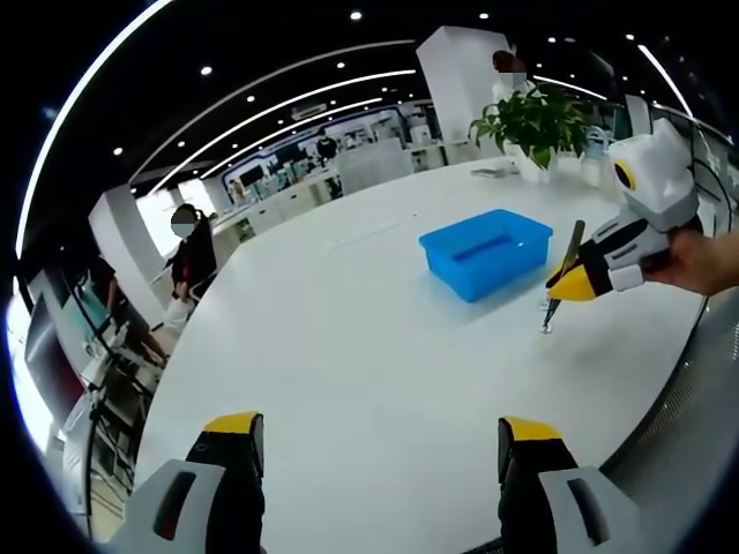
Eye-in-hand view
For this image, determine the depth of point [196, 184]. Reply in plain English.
Looks like 402 centimetres.
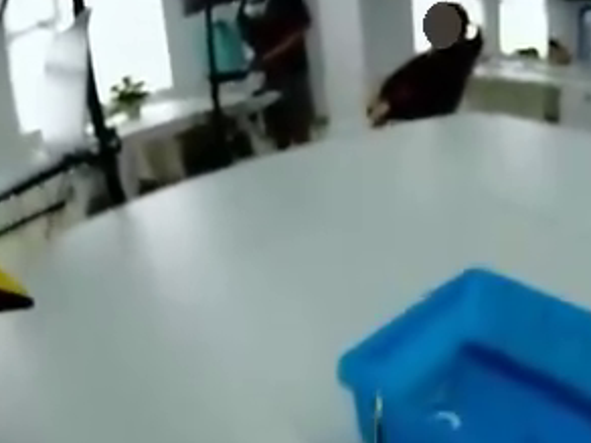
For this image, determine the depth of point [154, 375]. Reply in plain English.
Looks like 29 centimetres.
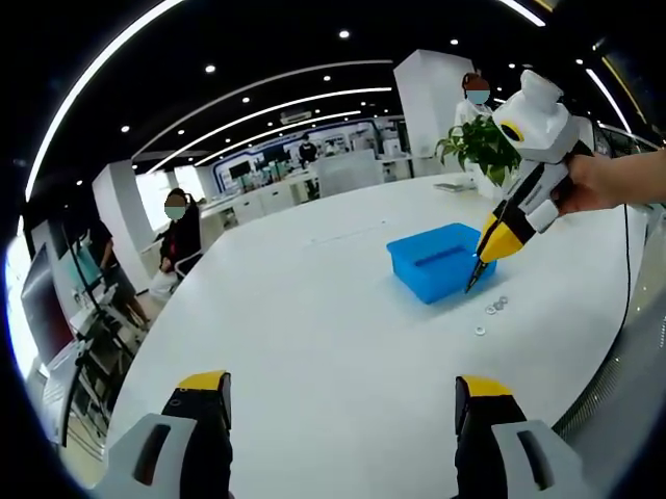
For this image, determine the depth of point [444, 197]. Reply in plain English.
Looks like 73 centimetres.
